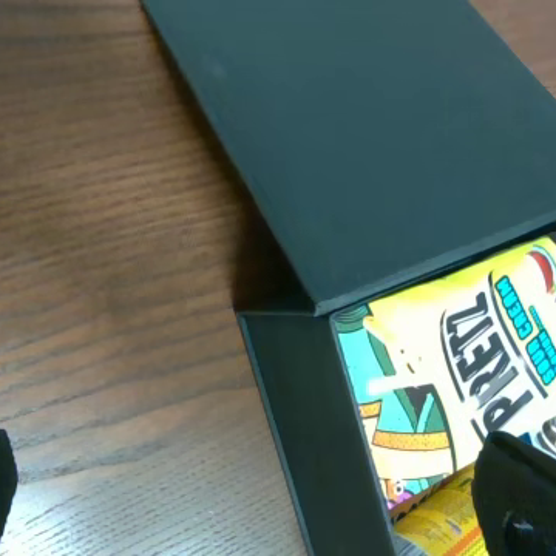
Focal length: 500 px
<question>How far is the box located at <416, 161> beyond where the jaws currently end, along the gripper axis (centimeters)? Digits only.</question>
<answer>15.4</answer>
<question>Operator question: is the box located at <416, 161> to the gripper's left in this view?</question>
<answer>no</answer>
